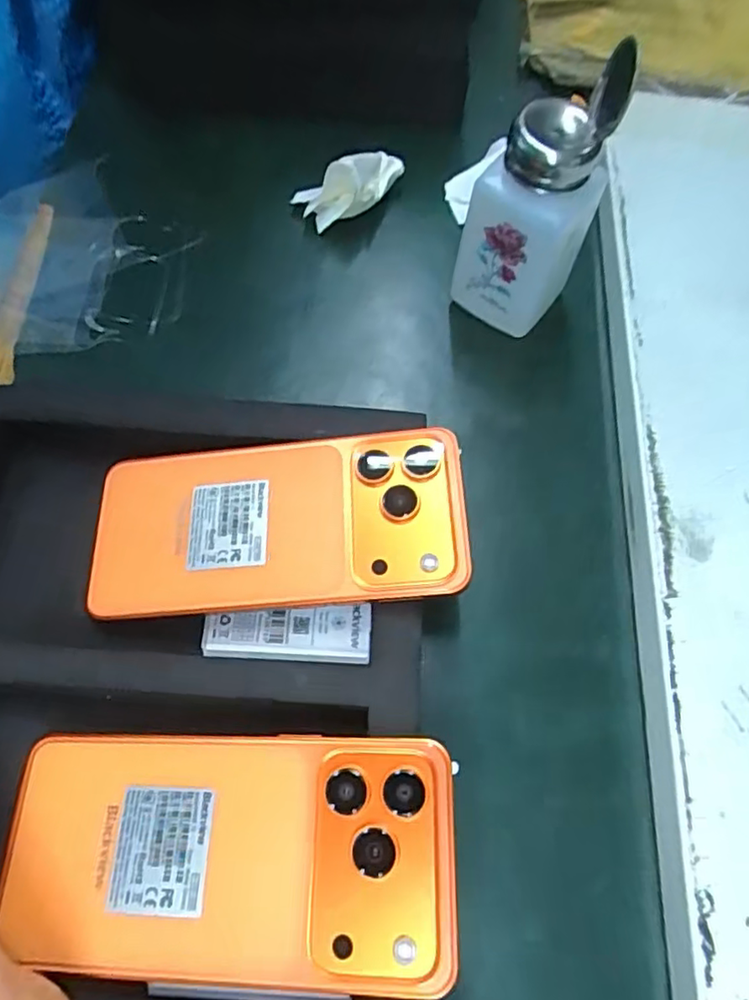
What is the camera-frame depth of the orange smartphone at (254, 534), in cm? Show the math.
Edges: (92, 549), (465, 508)
Real span across the line of sight ≈ 16.3 cm
Span in pixels = √((465 - 92)² + (549 - 508)²) = 375 px
Focal length ≈ 610 px
Depth = focal length × real span / span in pixels = 610 × 16.3 / 375 = 26.5 cm
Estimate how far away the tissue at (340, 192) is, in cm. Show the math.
Edges: (316, 232), (401, 160)
Real span across the line of sight ≈ 6.7 cm
Span in pixels = √((401 - 316)² + (232 - 160)²) = 111 px
Depth = focal length × real span / span in pixels = 610 × 6.7 / 111 = 36.8 cm
